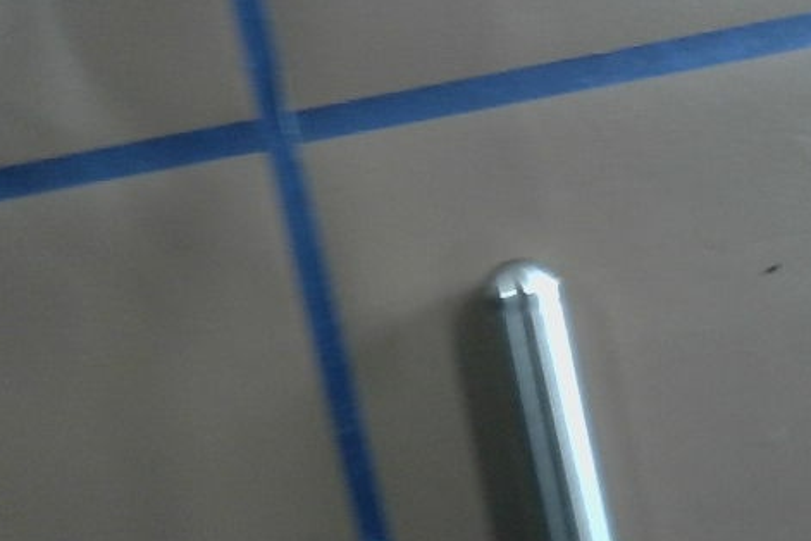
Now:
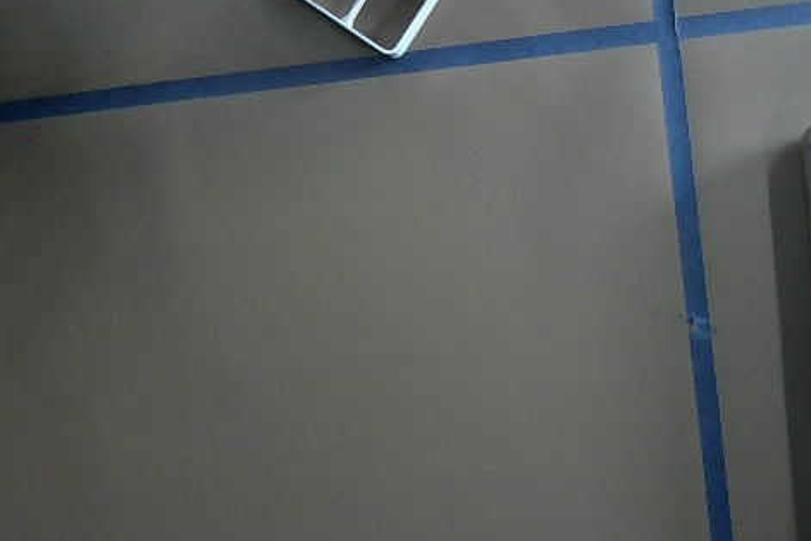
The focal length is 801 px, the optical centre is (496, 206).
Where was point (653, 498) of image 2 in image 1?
out of view
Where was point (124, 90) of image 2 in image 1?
out of view
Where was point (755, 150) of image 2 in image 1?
[426, 301]
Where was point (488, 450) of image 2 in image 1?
out of view
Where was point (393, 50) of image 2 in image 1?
out of view
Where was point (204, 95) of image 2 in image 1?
out of view
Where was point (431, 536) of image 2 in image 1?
out of view
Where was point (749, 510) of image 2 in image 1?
out of view
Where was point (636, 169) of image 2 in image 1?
[256, 341]
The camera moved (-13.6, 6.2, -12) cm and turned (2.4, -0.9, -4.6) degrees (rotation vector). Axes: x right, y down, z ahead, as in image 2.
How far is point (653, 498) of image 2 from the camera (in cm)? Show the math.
Same point in image 1: out of view, so can't triangulate
Depth by eye ≈ 36.7 cm
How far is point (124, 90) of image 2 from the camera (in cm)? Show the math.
Same point in image 1: out of view, so can't triangulate
Depth by eye ≈ 37.2 cm
